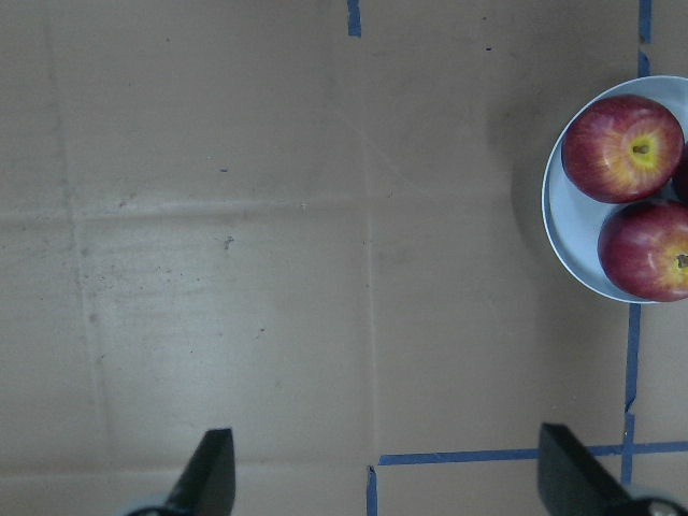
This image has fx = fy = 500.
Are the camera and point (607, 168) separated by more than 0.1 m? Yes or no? yes
